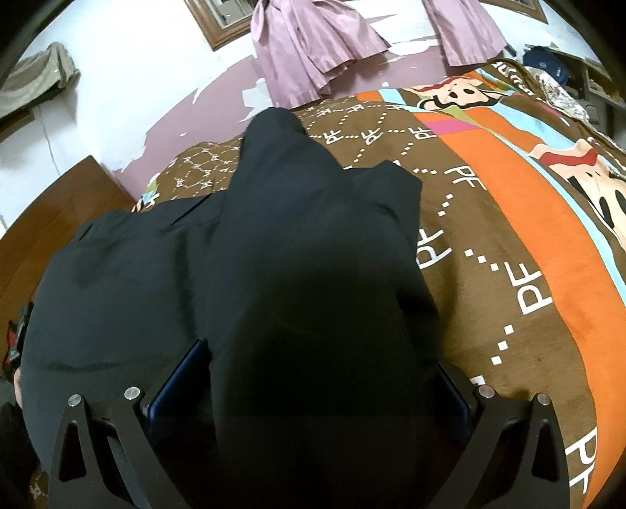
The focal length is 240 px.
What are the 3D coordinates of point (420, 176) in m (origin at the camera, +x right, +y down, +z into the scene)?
(0.093, -0.081, 0.173)

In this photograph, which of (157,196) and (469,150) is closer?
(469,150)

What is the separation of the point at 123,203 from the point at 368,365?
144.2cm

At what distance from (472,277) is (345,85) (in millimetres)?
969

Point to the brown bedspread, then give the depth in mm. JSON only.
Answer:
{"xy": [509, 243], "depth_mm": 101}

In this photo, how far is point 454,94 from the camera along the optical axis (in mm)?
473

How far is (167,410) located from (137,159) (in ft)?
4.520

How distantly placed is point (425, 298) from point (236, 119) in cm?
106.9

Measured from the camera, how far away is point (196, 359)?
0.299ft

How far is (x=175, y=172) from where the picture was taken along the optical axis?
2.141 feet

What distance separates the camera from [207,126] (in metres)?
0.857

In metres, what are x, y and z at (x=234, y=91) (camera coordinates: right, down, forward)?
(-0.310, -0.748, 0.748)

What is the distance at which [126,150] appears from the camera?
0.872m

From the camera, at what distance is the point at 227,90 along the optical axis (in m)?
0.740

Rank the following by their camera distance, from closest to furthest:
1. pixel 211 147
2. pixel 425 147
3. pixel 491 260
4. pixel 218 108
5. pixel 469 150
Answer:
pixel 491 260
pixel 469 150
pixel 425 147
pixel 211 147
pixel 218 108

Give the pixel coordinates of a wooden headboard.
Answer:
(47, 219)

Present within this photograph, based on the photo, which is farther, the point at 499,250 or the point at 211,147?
the point at 211,147

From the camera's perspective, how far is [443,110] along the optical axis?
0.450m

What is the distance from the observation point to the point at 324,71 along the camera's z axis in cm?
61.2
